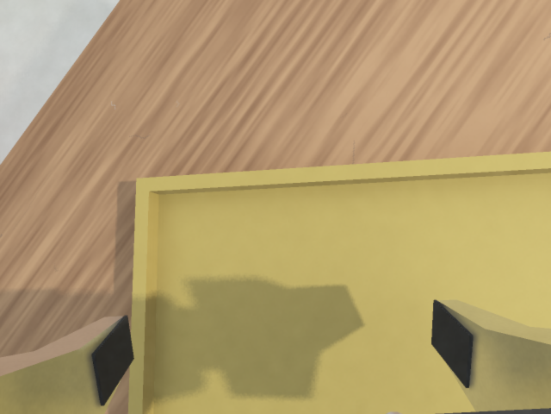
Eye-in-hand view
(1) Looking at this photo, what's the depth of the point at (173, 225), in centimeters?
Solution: 14.9cm.
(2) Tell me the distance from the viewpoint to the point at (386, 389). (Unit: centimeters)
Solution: 12.6cm.
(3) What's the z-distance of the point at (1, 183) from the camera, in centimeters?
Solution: 17.1cm.
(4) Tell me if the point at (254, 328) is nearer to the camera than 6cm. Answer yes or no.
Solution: No.
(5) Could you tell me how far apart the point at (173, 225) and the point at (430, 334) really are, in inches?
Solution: 4.6in.
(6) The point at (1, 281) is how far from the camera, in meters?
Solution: 0.163m.
